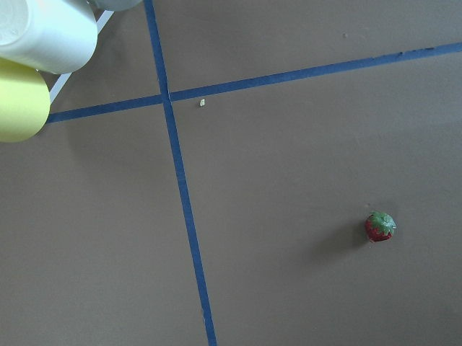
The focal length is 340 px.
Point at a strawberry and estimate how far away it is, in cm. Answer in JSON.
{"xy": [380, 226], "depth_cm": 36.0}
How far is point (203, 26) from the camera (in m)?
0.36
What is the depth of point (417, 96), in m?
0.37
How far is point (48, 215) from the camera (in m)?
0.39
